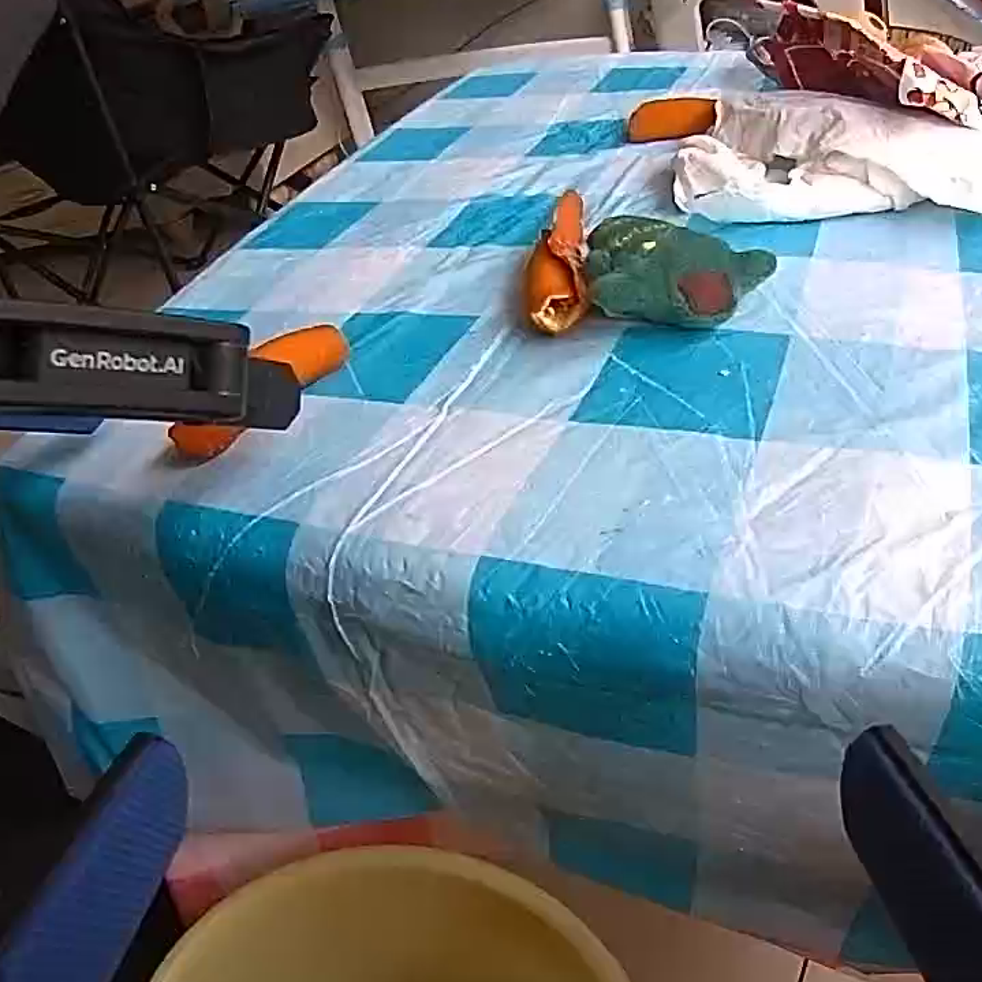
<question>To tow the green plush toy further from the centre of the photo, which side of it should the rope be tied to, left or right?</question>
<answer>Right.</answer>
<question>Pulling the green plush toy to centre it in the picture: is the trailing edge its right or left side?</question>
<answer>Right.</answer>
